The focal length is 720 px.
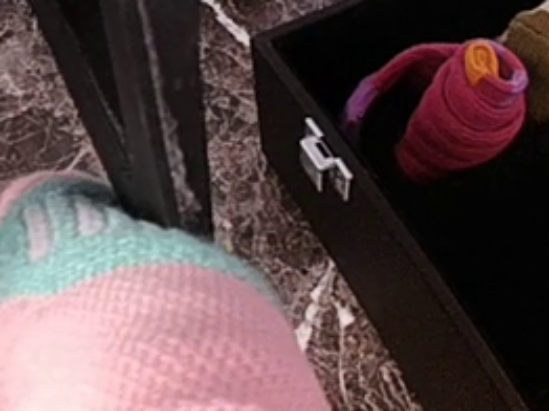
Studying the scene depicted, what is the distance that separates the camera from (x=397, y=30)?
31.7 centimetres

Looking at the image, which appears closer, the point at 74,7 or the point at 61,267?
the point at 61,267

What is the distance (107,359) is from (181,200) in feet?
0.12

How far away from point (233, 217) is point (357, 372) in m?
0.09

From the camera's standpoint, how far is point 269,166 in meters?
0.34

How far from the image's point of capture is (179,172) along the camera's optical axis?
0.317ft

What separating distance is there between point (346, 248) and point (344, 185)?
0.04m

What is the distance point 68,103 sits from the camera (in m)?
0.37

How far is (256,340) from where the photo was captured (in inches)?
2.78

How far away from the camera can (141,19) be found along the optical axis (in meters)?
0.09

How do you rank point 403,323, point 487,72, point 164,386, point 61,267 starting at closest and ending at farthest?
point 164,386 → point 61,267 → point 487,72 → point 403,323

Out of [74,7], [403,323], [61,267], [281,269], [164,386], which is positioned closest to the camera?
[164,386]

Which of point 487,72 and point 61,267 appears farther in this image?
point 487,72

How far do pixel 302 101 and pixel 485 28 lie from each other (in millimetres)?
138

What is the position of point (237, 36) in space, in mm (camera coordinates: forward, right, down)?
(393, -20, -94)

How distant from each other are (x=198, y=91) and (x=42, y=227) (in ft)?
0.10

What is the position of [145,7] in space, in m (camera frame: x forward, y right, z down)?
(0.088, -0.016, -0.025)

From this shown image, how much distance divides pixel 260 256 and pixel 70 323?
0.801 feet

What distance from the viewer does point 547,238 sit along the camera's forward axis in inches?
10.86

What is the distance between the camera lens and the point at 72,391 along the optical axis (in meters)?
0.06

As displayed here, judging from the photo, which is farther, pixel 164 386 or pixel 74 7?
pixel 74 7

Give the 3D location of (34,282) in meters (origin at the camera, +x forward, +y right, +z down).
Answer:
(0.088, -0.030, 0.010)

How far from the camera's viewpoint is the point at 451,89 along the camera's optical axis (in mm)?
243
